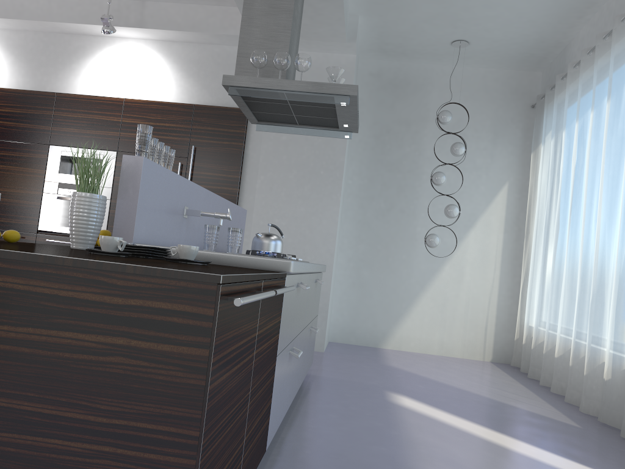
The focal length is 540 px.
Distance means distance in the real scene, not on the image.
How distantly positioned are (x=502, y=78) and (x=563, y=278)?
2839 mm

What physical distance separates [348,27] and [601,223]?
3.09 meters

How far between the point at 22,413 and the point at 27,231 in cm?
533

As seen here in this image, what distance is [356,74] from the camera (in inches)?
252

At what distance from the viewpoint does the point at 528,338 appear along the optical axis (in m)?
5.69

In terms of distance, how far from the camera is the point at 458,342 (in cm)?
640

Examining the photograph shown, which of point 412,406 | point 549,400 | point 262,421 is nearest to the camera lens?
point 262,421

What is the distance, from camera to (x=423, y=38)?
595cm

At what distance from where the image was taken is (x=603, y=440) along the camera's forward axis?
3.43 meters

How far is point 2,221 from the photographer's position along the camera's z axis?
6.03 m

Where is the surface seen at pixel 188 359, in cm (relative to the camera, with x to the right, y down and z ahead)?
(-29, 29, 126)

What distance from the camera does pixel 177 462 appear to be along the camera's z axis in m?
1.25

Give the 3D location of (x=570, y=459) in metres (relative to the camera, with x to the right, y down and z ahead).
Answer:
(1.41, 1.23, 2.96)

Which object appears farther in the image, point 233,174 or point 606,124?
point 233,174

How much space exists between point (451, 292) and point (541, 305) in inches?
47.9

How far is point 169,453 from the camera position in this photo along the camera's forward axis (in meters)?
1.25

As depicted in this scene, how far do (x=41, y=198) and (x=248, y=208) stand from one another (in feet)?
7.62

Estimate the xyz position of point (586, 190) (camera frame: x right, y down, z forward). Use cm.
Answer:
(230, -37, 454)

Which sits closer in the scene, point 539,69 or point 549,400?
point 549,400

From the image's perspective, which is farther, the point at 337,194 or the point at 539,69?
the point at 539,69

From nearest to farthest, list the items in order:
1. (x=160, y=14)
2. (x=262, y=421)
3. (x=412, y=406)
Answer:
(x=262, y=421) → (x=412, y=406) → (x=160, y=14)

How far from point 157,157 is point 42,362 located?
5.04 feet

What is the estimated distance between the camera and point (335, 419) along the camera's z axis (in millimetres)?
3236
